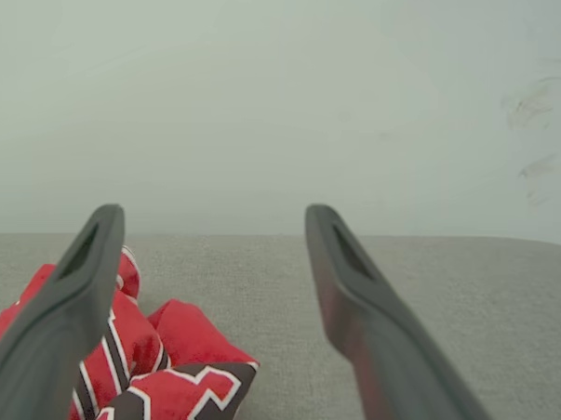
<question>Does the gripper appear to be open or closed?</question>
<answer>The gripper appears to be open, with a clear gap between its two fingers.</answer>
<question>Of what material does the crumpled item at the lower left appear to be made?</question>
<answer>Soft fabric</answer>
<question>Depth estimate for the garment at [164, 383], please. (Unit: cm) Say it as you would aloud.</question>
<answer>Twenty-one centimetres.</answer>
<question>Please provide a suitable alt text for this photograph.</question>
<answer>Two gripper fingers extend over a grey surface, with a crumpled red, black and white item at the lower left and a pale wall behind.</answer>
